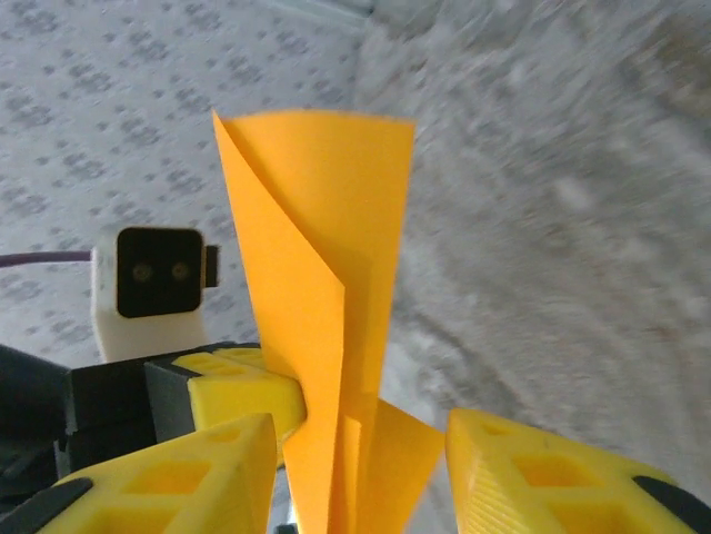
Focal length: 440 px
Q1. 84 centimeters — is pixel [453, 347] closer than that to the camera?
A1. yes

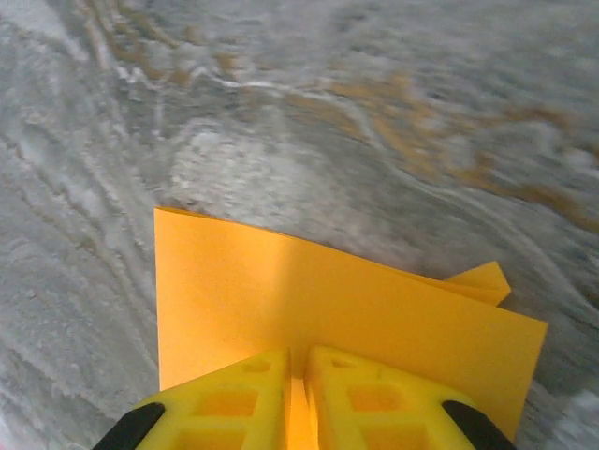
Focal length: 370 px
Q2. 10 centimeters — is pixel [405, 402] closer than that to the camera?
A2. yes

